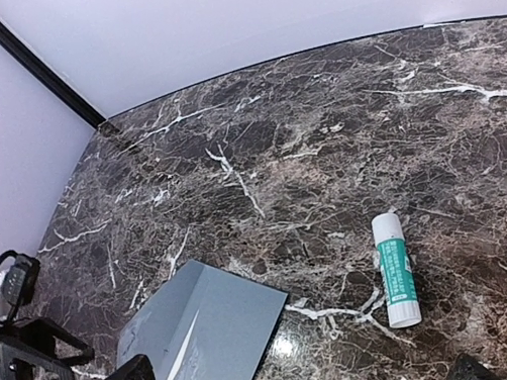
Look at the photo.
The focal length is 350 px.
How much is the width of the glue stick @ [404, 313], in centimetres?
2.0 cm
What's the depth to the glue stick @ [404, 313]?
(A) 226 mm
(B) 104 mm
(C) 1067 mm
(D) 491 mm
(A)
